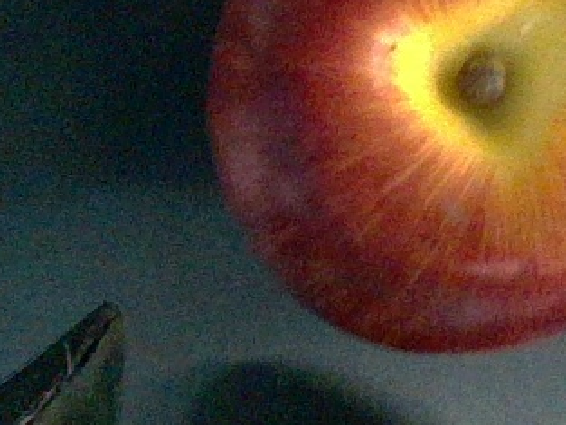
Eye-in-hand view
Query: I need to know: is the point at (8, 297) over 84 millimeters from the camera?
Result: Yes
Query: What's the camera's distance to the apple at (471, 84) in millimeters? Leave out the unit.
Result: 91
Query: Based on this photo, what's the distance between the point at (386, 138) and the point at (527, 33) in millimeters? Leave out the unit.
Result: 23
Query: Which object lies further away from the lens, the point at (234, 170) or the point at (299, 377)?
Result: point at (299, 377)
Query: What's the range from the camera to the point at (169, 255) in millimeters? Leave out the unit.
Result: 163
